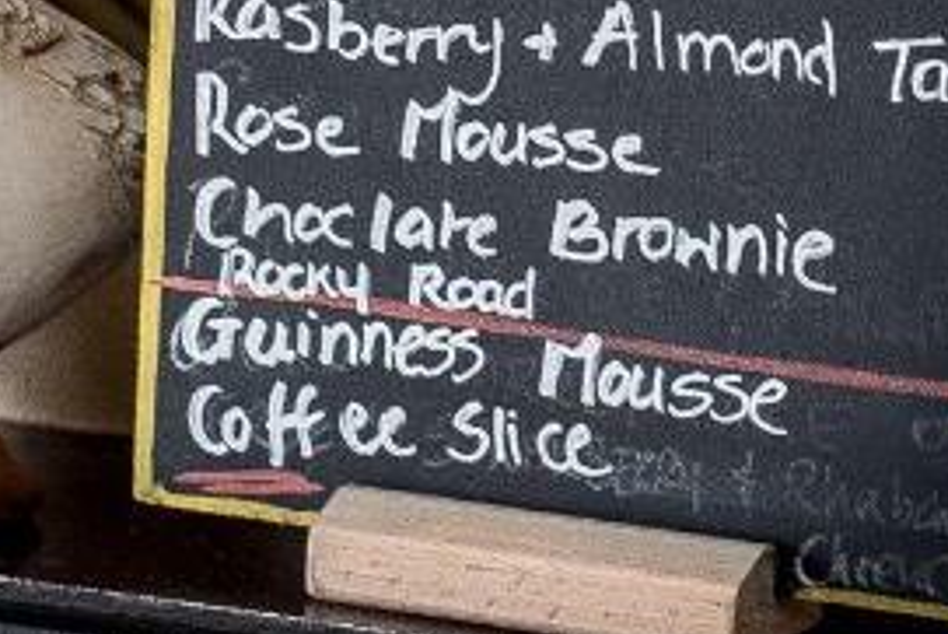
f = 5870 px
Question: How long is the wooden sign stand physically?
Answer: 10.3 cm

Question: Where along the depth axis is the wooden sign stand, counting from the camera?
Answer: 117.0 cm

